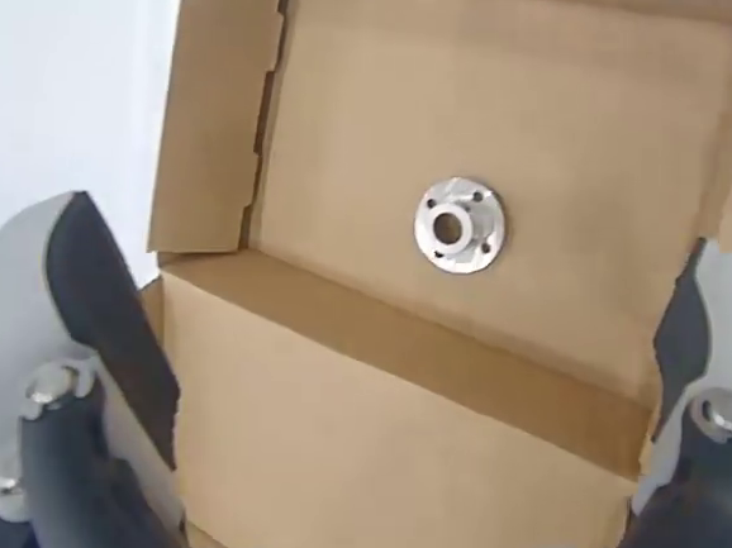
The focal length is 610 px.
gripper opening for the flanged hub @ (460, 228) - 4.9 centimeters
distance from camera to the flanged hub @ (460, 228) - 33.6 centimeters
